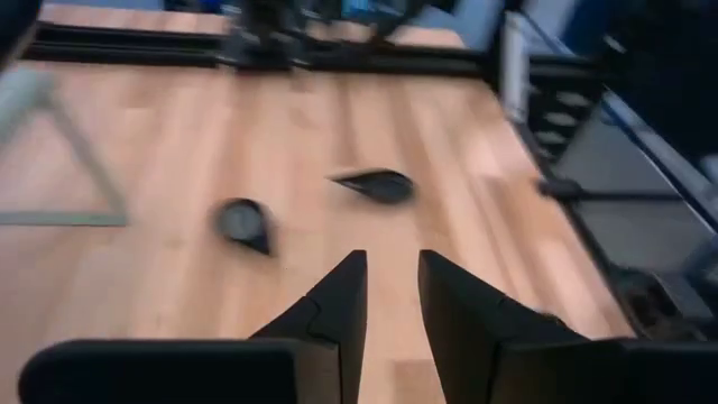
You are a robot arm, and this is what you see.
how long the glossy black teardrop-shaped mini plate @ (383, 184) is, in mm? The longest visible dimension of the glossy black teardrop-shaped mini plate @ (383, 184) is 81 millimeters.
Give me the range from the camera to the glossy black teardrop-shaped mini plate @ (383, 184). I need it in mm. The glossy black teardrop-shaped mini plate @ (383, 184) appears at a camera distance of 401 millimeters.
